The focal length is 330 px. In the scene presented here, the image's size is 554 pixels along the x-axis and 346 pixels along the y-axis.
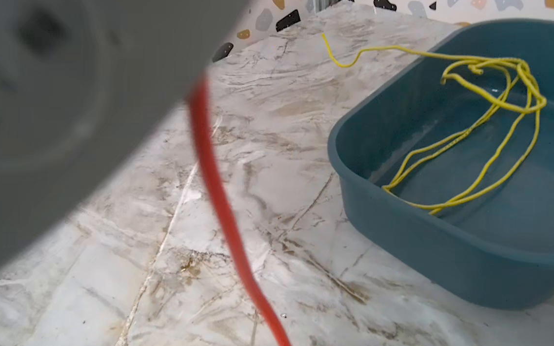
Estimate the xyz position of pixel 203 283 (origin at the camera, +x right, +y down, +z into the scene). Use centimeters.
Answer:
(-5.7, 8.1, 24.4)

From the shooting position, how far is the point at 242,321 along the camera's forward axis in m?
0.217

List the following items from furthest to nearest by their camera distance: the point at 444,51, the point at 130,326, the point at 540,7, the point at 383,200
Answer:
1. the point at 540,7
2. the point at 444,51
3. the point at 130,326
4. the point at 383,200

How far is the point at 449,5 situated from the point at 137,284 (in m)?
0.531

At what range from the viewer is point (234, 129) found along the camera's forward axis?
396 millimetres

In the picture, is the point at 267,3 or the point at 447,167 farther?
the point at 267,3

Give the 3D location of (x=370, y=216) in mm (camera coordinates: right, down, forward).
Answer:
(61, 28, 222)

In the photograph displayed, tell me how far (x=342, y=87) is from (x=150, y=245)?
282 mm

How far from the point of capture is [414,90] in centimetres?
29.9

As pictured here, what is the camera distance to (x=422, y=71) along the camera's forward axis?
0.976ft

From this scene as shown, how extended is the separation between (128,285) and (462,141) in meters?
0.309

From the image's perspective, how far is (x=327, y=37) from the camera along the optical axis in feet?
1.761

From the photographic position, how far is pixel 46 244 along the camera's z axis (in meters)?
0.305

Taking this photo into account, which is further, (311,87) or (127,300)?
(311,87)

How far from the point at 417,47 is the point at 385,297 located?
0.355m

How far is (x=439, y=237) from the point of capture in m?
0.178

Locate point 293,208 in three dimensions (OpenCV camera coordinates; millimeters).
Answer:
(13, 31, 287)

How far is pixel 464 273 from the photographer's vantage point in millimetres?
182

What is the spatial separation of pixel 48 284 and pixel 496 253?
12.80 inches

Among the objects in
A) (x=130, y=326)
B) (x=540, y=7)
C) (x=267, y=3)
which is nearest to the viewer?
(x=130, y=326)

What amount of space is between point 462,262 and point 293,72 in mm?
353

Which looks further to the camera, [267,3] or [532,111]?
[267,3]

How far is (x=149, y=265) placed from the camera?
0.872 feet
